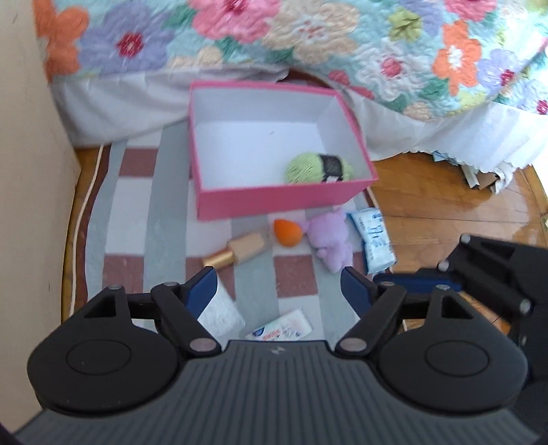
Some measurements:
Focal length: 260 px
From the viewpoint of this photo, the surface at (x=431, y=397) is 0.037 metres away.
From the camera's viewpoint, the closer of the surface at (x=153, y=51) and the surface at (x=141, y=312) is the surface at (x=141, y=312).
The 3D distance between the surface at (x=400, y=118) and the surface at (x=84, y=319) comes to 0.583 metres.
A straight line from the surface at (x=141, y=312) to the surface at (x=123, y=67) would be 0.414 metres long.
